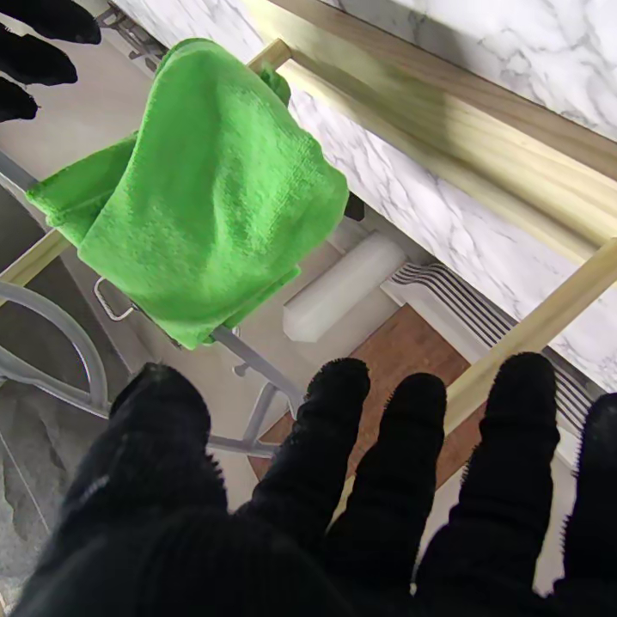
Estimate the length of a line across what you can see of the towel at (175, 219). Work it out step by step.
Physical span ≈ 14.2 cm
Opposite edges: (112, 282), (287, 109)
Span in the image = √((287 - 112)² + (282 - 109)²) = 246 px
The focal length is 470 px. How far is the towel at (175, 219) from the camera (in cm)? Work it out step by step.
Depth = focal length · physical span / span in the image = 470 · 14.2 / 246 = 27.1 cm
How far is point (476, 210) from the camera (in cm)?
33.2
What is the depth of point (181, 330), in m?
0.294
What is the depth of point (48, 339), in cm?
61.4
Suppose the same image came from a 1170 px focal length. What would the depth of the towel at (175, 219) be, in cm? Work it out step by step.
Depth = focal length · physical span / span in the image = 1170 · 14.2 / 246 = 67.5 cm
